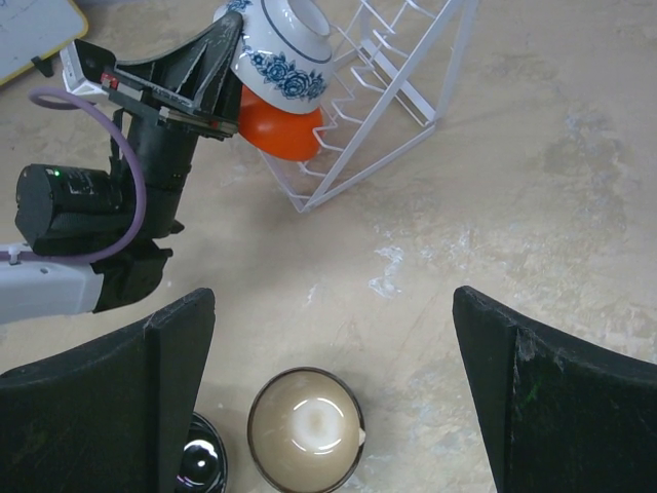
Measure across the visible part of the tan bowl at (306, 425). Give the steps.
Actual size ≈ 11.1 cm
Opposite edges: (247, 430), (363, 430)
Size in the image = 363 − 247 = 116 px
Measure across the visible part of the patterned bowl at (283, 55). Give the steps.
Actual size ≈ 8.3 cm
Opposite edges: (234, 57), (332, 57)
Size in the image = 332 − 234 = 98 px
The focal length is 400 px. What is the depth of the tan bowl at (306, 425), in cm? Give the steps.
Depth = focal length × actual size ÷ size in the image = 400 × 11.1 ÷ 116 = 38.3 cm
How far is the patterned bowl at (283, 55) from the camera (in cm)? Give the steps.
Depth = focal length × actual size ÷ size in the image = 400 × 8.3 ÷ 98 = 33.9 cm
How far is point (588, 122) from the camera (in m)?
0.448
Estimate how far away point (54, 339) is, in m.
0.524
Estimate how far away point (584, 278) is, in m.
0.406
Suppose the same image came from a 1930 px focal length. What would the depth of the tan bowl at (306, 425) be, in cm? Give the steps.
Depth = focal length × actual size ÷ size in the image = 1930 × 11.1 ÷ 116 = 184.7 cm
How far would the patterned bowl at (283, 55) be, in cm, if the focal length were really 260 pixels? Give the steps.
Depth = focal length × actual size ÷ size in the image = 260 × 8.3 ÷ 98 = 22.0 cm
